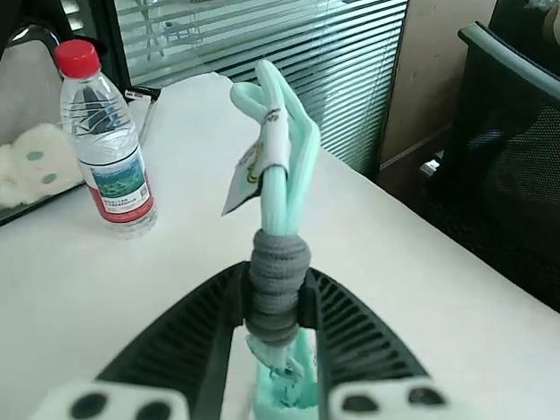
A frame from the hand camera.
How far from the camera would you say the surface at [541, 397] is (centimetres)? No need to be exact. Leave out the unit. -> 39
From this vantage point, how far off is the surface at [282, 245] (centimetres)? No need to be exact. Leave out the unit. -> 12
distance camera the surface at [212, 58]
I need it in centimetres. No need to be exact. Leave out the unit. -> 79
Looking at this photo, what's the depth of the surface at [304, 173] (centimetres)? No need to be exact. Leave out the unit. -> 13
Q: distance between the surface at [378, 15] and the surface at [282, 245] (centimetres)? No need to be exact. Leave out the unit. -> 105
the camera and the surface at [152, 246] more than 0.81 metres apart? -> no
